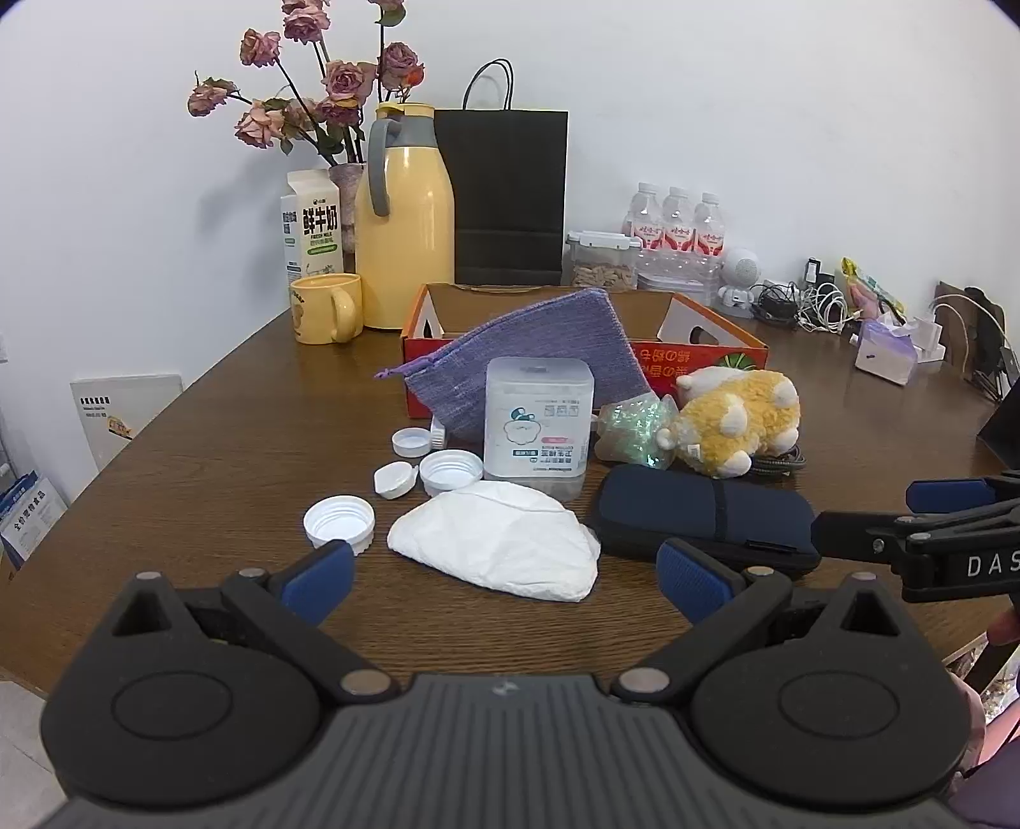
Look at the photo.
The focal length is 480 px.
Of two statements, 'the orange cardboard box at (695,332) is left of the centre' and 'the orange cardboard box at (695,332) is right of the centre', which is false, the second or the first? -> the first
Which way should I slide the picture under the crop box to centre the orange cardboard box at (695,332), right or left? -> left
